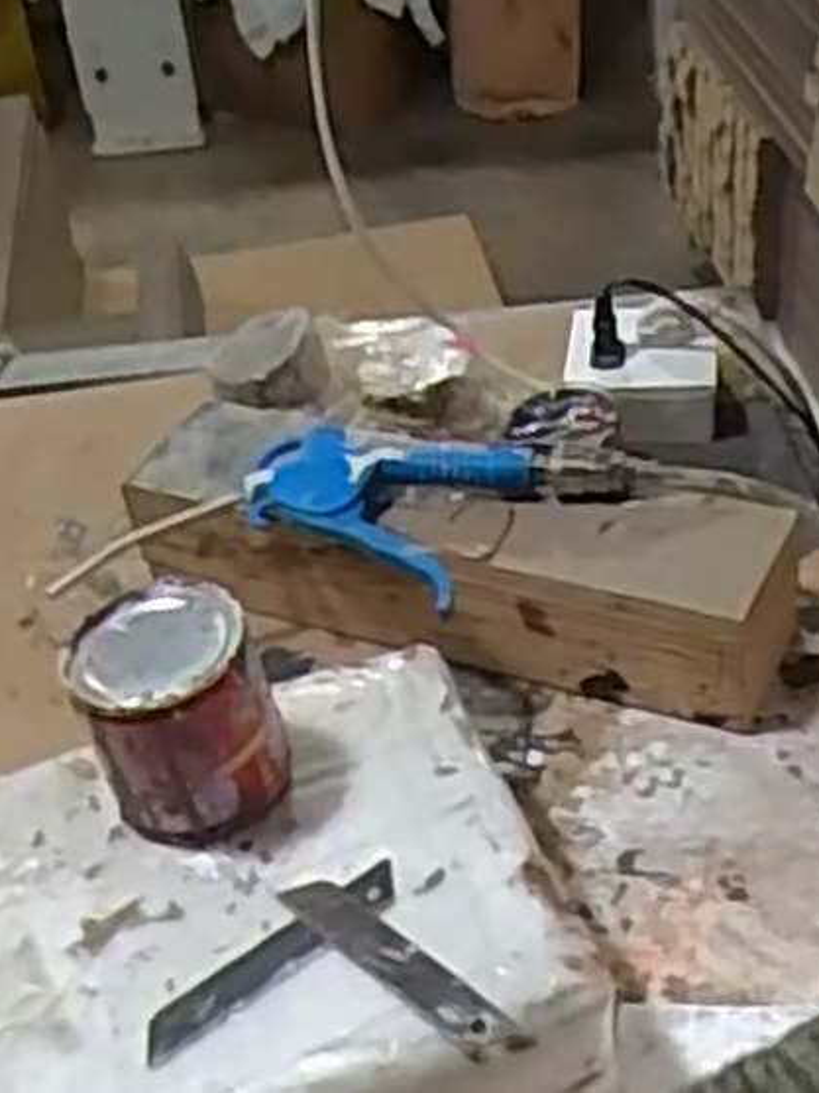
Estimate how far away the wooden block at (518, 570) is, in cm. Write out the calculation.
Edge pixels: (123, 489), (795, 625)
Real span ≈ 34.1 cm
Span in pixels = √((795 - 123)² + (625 - 489)²) = 686 px
Focal length ≈ 1570 px
Distance = focal length × real span / span in pixels = 1570 × 34.1 / 686 = 78.0 cm
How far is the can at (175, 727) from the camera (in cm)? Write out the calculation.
Edge pixels: (128, 592), (235, 835)
Real span ≈ 9.7 cm
Span in pixels = √((235 - 128)² + (835 - 592)²) = 266 px
Distance = focal length × real span / span in pixels = 1570 × 9.7 / 266 = 57.3 cm
